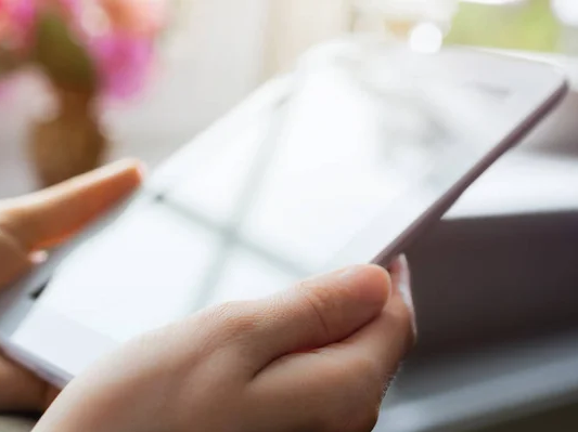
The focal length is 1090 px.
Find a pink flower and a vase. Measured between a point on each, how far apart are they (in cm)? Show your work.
Pink flower: at (123, 63), depth ≈ 152.7 cm
Vase: at (67, 139), depth ≈ 153.5 cm
Gap across the image ≈ 13.2 cm
Depth gap = 153.5 − 152.7 = 0.8 cm
Distance = √(gap across the image² + depth gap²) = √(13.2² + 0.8²) = 13.2 cm
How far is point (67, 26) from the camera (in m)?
1.476
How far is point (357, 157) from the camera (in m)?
1.155
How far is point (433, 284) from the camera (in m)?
1.338
